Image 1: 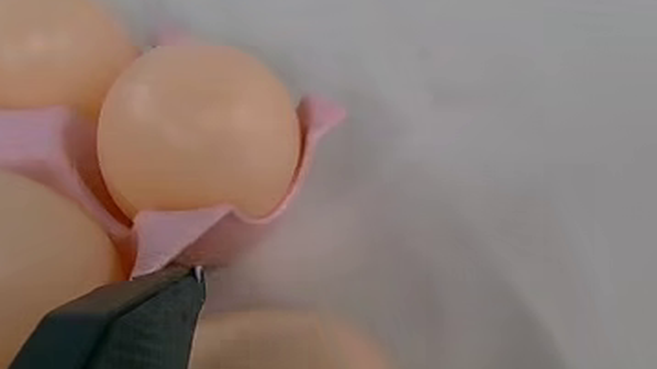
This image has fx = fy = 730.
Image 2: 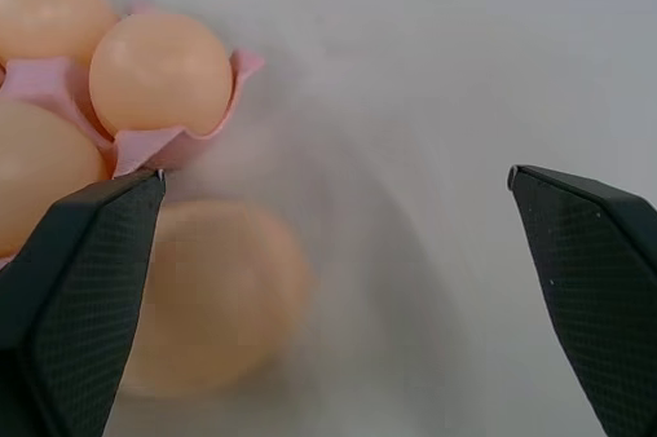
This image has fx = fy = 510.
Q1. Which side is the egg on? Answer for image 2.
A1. left

